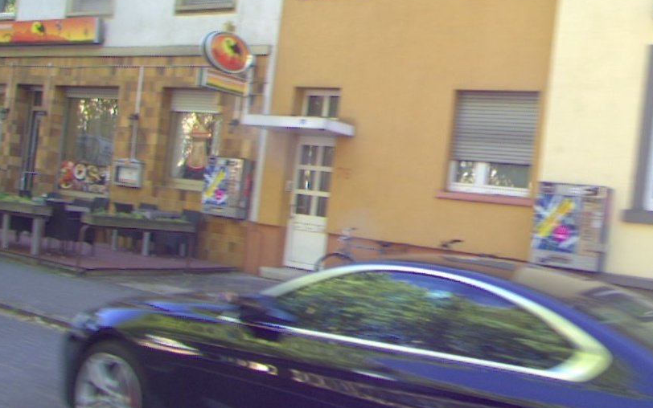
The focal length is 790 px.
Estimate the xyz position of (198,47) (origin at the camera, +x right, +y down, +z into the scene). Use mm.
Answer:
(-2332, -2815, 15664)

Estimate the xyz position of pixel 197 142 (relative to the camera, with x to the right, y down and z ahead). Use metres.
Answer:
(-2.41, -1.12, 15.96)

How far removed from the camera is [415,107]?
1238 centimetres

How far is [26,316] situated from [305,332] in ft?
20.0

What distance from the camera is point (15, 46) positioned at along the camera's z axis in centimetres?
1955

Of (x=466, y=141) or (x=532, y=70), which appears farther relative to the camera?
(x=466, y=141)

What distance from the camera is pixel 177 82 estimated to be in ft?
52.6

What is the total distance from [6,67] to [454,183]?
12339 mm

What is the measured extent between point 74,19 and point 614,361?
55.3 feet

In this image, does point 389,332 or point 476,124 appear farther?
point 476,124

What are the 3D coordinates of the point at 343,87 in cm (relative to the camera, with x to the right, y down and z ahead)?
(32, -186, 1333)

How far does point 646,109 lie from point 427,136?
12.3 feet

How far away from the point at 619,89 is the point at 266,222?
269 inches

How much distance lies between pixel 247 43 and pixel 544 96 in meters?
6.12

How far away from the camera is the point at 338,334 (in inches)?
150

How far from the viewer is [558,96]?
10010mm

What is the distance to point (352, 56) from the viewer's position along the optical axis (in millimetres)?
13278

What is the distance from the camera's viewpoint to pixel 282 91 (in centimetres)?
1425

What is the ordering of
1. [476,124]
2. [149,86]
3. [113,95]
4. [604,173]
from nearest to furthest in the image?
[604,173] < [476,124] < [149,86] < [113,95]

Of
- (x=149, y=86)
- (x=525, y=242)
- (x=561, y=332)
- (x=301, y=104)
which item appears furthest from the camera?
(x=149, y=86)

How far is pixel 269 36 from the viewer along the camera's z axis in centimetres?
1462

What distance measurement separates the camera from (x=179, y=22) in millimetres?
16205

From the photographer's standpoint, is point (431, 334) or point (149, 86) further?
point (149, 86)
